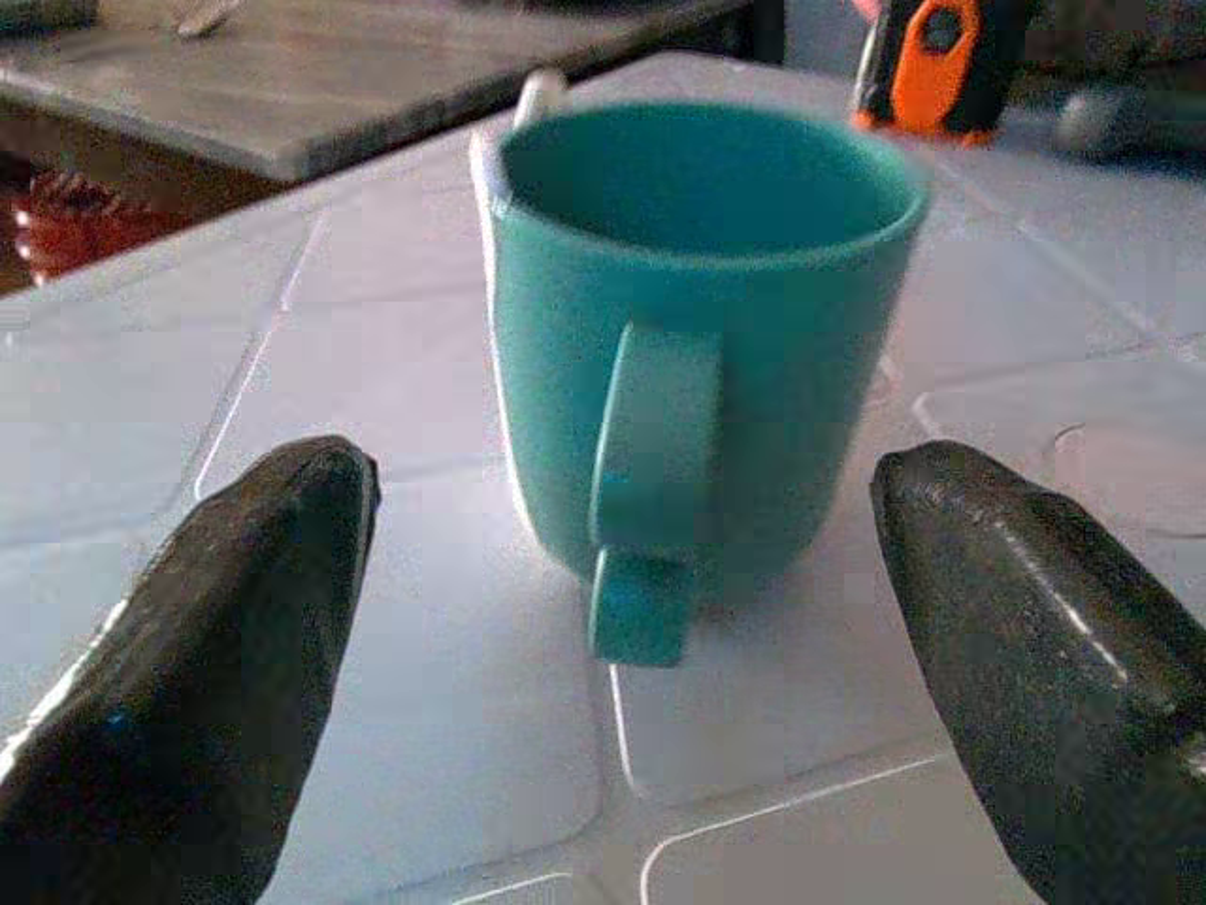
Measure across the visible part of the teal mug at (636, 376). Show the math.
Actual size ≈ 6.6 cm
Edges: (495, 353), (857, 413)
Apparent size = √((857 - 495)² + (413 - 353)²) = 367 px
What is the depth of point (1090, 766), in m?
0.062
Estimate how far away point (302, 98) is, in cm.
47.8
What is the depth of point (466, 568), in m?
0.179
